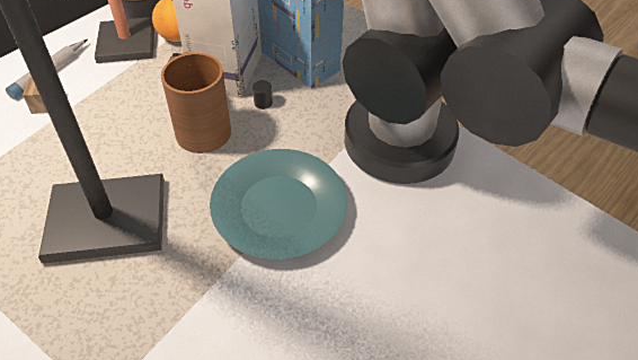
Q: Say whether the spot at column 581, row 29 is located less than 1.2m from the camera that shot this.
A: yes
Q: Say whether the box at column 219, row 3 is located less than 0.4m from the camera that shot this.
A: no
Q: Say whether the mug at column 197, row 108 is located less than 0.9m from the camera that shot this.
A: yes
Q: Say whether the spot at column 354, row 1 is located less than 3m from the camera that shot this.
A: yes
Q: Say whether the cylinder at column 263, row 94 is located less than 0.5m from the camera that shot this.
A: no
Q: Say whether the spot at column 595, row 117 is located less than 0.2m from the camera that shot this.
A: no
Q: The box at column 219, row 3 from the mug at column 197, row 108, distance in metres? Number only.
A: 0.121
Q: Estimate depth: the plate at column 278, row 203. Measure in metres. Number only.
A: 0.664
